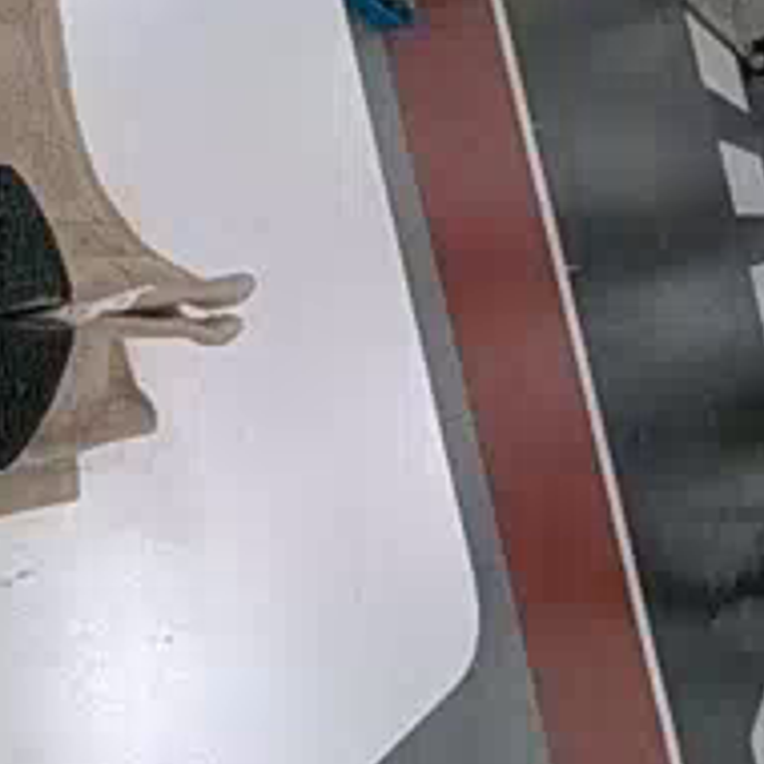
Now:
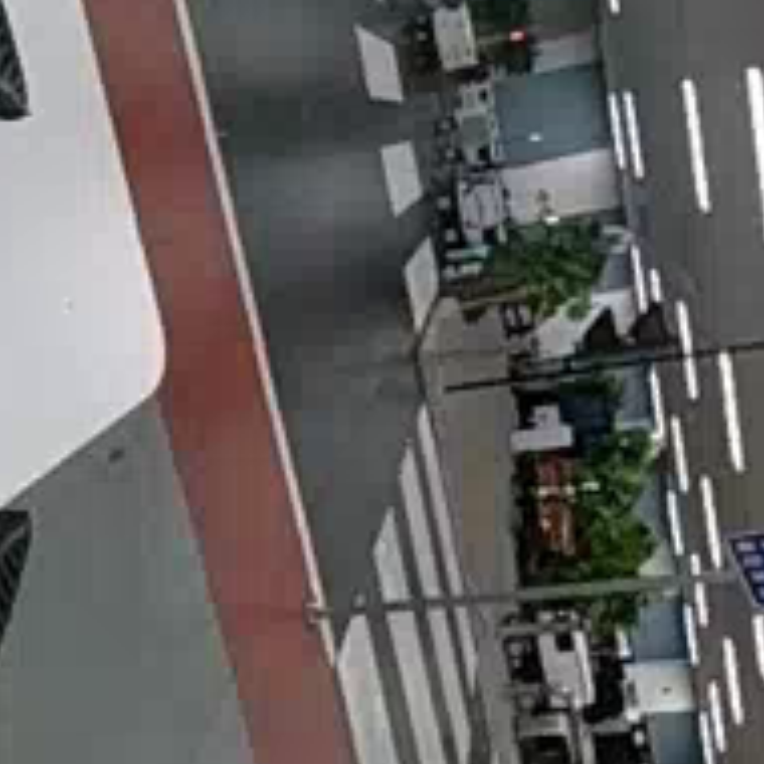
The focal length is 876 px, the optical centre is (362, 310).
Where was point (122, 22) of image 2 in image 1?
[472, 165]
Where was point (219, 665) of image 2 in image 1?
out of view
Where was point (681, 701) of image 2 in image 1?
out of view
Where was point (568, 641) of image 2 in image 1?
out of view
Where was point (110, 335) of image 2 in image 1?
[405, 621]
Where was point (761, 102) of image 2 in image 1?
out of view
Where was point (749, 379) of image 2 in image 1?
out of view
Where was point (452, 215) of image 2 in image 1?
out of view
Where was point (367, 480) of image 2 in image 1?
[742, 650]
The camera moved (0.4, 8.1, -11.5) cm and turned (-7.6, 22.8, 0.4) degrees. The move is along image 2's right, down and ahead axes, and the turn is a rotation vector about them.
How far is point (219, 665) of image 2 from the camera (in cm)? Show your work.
In image 1: out of view, so can't triangulate
Depth by eye ≈ 276.3 cm
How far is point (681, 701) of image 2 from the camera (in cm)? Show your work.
In image 1: out of view, so can't triangulate
Depth by eye ≈ 1144.4 cm
